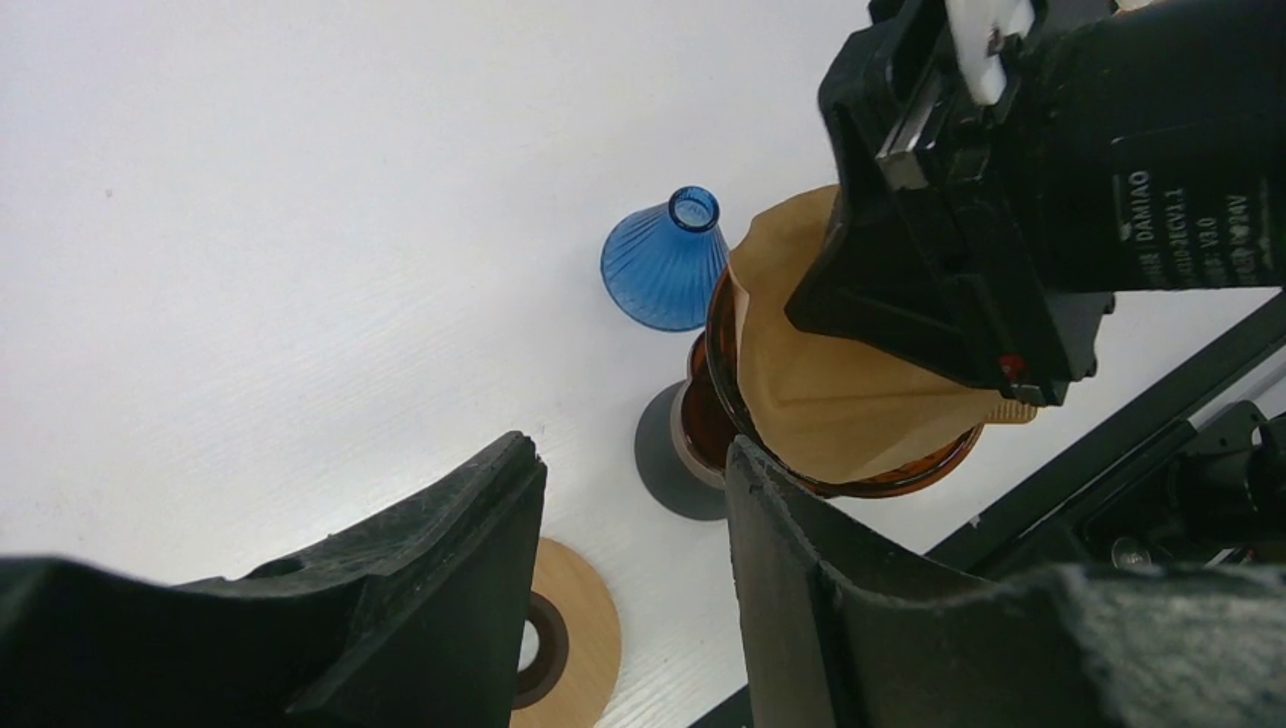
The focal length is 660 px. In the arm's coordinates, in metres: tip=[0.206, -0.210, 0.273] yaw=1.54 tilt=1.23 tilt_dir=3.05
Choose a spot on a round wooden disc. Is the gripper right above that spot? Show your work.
Round wooden disc: pixel (569, 584)
Going straight down, the gripper lands at: (573, 543)
Error right in the image ≈ -0.002 m
Error up in the image ≈ -0.025 m
Image right, in the arm's axes = (cos(yaw), sin(yaw)) = (cos(1.54), sin(1.54)) = (0.031, 1.000)
Image up, in the arm's axes = (-sin(yaw), cos(yaw)) = (-1.000, 0.031)
Move = error right × image right + error up × image up = -0.002 × (0.031, 1.000) + (-0.025) × (-1.000, 0.031) = (0.025, -0.003) m
Target = tip + move = (0.206, -0.210) + (0.025, -0.003) = (0.231, -0.213) m
Distance to move = √(0.025² + (-0.003)²) = 0.025 m
Lined up (within 0.02 m)? 0.025 ≥ 0.02, so no
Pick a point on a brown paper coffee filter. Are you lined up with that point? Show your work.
Brown paper coffee filter: pixel (854, 413)
Going straight down, the gripper lands at: (573, 543)
Error right in the image ≈ 0.076 m
Error up in the image ≈ 0.022 m
Image right, in the arm's axes = (cos(yaw), sin(yaw)) = (cos(1.54), sin(1.54)) = (0.031, 1.000)
Image up, in the arm's axes = (-sin(yaw), cos(yaw)) = (-1.000, 0.031)
Move = error right × image right + error up × image up = 0.076 × (0.031, 1.000) + 0.022 × (-1.000, 0.031) = (-0.020, 0.077) m
Target = tip + move = (0.206, -0.210) + (-0.020, 0.077) = (0.186, -0.133) m
Distance to move = √((-0.020)² + 0.077²) = 0.080 m
Lined up (within 0.02 m)? 0.080 ≥ 0.02, so no
